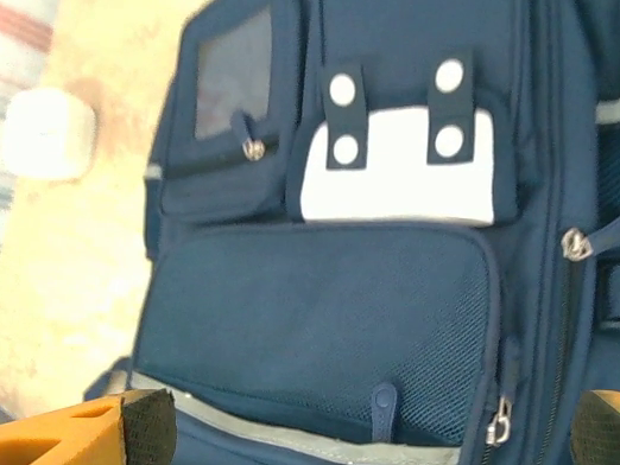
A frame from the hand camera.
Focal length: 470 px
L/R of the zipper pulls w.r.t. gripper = Right.
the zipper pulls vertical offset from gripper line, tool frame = Down 70 mm.
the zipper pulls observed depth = 181 mm.
